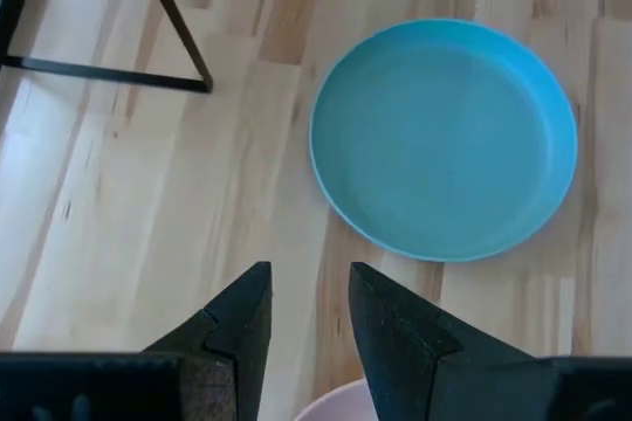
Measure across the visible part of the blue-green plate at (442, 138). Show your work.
Real span ≈ 18.8 cm
Edge pixels: (309, 140), (577, 140)
Apparent span = 577 - 309 = 268 px
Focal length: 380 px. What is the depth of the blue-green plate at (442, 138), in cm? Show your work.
Distance from the camera = focal length × real span / apparent span = 380 × 18.8 / 268 = 26.7 cm
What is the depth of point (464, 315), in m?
0.266
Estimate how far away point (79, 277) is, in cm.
30.1
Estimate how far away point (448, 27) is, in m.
0.293
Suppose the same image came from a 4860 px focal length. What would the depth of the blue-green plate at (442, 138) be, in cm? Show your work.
Distance from the camera = focal length × real span / apparent span = 4860 × 18.8 / 268 = 340.9 cm
